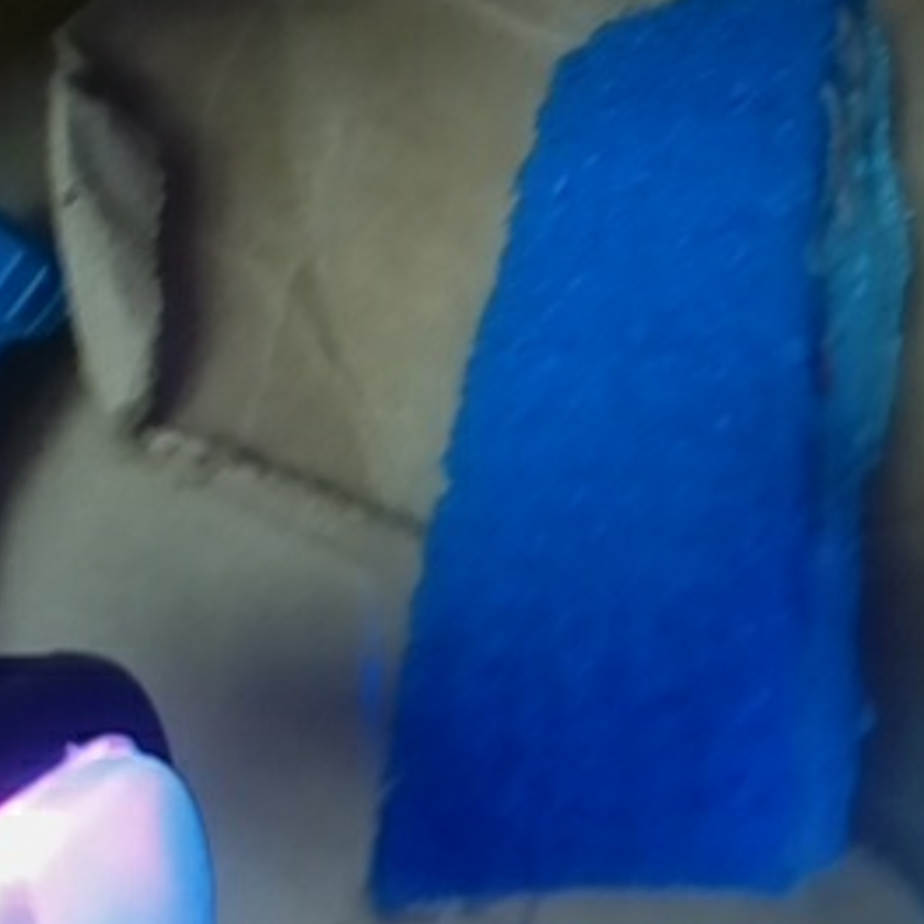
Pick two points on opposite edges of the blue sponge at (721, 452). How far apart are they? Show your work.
Actual size ≈ 3.0 cm
Edges: (460, 414), (865, 473)
Apparent size = √((865 − 460)² + (473 − 414)²) = 409 px
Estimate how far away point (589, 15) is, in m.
0.110
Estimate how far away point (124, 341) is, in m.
0.090
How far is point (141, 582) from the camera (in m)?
0.104
